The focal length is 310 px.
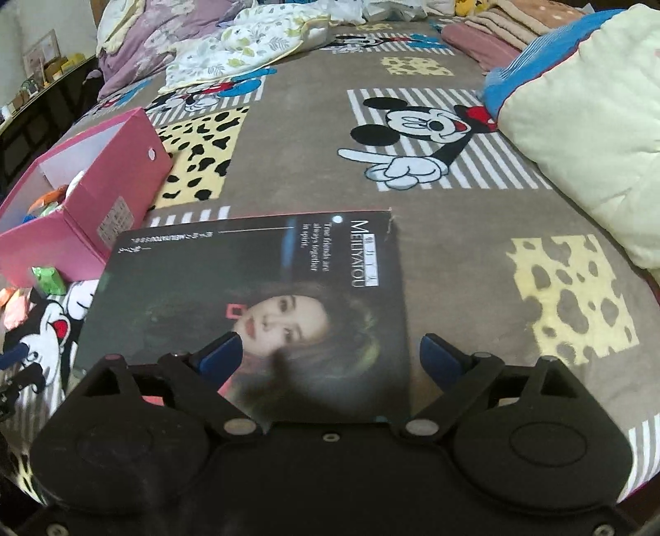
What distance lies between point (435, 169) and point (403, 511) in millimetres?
350

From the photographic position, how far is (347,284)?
215 mm

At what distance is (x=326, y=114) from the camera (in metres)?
0.427

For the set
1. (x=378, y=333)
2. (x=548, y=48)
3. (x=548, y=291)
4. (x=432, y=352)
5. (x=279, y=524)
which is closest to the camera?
(x=279, y=524)

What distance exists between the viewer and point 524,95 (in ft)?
0.980

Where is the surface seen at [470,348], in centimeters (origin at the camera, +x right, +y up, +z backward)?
(10.3, -6.1, -20.6)

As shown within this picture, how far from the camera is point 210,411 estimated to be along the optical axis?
2.24 inches

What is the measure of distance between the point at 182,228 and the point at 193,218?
0.189ft

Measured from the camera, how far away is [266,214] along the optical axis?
30.7cm

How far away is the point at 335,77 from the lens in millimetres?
535

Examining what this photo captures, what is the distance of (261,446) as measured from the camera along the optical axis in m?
0.051

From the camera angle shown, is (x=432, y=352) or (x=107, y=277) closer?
(x=432, y=352)

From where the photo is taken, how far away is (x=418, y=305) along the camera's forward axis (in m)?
0.232

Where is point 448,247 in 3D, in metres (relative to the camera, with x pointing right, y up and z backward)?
(0.105, 0.017, -0.263)

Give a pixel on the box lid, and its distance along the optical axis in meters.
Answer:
[264,297], 0.216 meters

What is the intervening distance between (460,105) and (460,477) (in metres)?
0.525

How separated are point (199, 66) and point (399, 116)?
0.678m

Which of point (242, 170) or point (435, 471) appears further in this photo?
point (242, 170)
